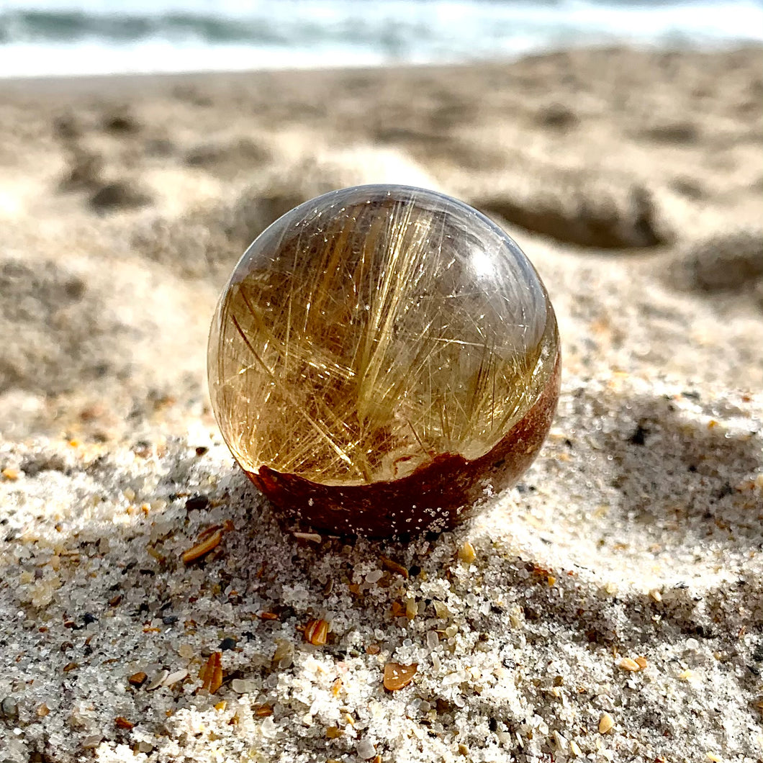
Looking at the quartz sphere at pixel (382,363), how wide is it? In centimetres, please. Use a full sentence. The width of the quartz sphere at pixel (382,363) is 3.5 centimetres.
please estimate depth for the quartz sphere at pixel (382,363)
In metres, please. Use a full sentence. In camera coordinates, the quartz sphere at pixel (382,363) has a depth of 0.112 metres.
